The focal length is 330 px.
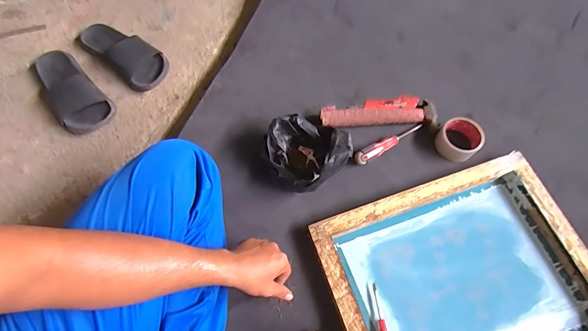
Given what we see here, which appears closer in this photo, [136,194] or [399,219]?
[136,194]

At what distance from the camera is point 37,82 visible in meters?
0.778

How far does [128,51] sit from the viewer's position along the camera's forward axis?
0.793 meters

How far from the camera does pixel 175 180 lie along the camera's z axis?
52.1cm

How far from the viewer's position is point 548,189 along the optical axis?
26.01 inches

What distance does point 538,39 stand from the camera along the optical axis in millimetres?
815

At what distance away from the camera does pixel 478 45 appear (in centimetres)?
81.5

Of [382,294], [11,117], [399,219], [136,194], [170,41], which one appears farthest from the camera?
[170,41]

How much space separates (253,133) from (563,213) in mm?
641

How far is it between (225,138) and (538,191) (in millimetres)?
642

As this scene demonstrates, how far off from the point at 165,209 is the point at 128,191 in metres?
0.061

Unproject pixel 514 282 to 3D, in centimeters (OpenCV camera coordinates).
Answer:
(41.0, 21.8, 61.2)

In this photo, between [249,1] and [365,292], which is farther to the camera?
[249,1]

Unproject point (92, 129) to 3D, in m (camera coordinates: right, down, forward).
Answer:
(-0.448, -0.081, 0.732)

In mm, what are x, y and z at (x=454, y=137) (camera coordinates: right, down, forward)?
(350, -61, 716)

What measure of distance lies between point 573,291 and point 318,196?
501 millimetres

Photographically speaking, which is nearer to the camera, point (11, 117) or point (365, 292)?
point (365, 292)

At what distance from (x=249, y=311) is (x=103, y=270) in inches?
11.37

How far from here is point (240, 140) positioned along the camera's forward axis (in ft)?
2.314

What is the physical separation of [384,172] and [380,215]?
0.113 meters

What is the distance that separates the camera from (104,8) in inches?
35.16

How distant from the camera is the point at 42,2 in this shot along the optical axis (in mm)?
879

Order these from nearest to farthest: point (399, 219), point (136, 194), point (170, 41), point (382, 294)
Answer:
point (136, 194)
point (382, 294)
point (399, 219)
point (170, 41)
